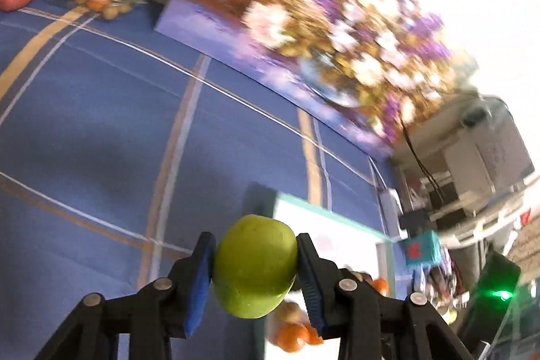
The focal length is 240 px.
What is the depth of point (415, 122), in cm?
48.2
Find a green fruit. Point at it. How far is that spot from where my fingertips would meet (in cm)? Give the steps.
Where the fingertips would meet: at (251, 236), depth ≈ 13.1 cm
Green fruit: at (255, 257), depth ≈ 9.7 cm
Forward = object depth − fingertip depth = 9.7 − 13.1 = -3.4 cm
Right of the fingertips ≈ 0.2 cm
Down from the fingertips ≈ 0.0 cm
Straight-line distance = √(forward² + right² + down²) = √((-3.4)² + 0.2² + 0.0²) = 3.4 cm
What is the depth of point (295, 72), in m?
0.392
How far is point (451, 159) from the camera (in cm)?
55.2
